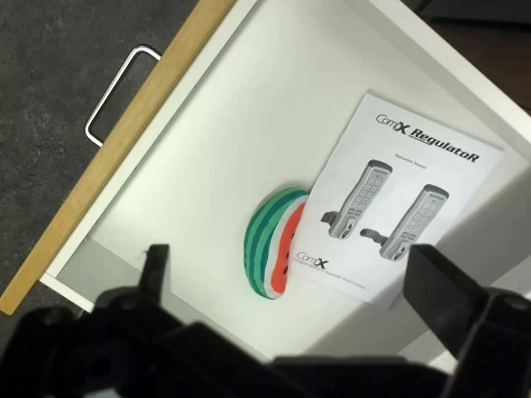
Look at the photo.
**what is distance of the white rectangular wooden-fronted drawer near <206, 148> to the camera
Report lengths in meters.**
0.466 m

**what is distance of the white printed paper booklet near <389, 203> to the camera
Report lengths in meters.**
0.461 m

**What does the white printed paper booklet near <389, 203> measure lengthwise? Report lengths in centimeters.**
21.2 cm

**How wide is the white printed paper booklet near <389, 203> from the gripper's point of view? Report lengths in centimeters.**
14.9 cm

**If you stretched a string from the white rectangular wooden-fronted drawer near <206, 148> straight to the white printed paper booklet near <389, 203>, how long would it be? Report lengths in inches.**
7.9 in

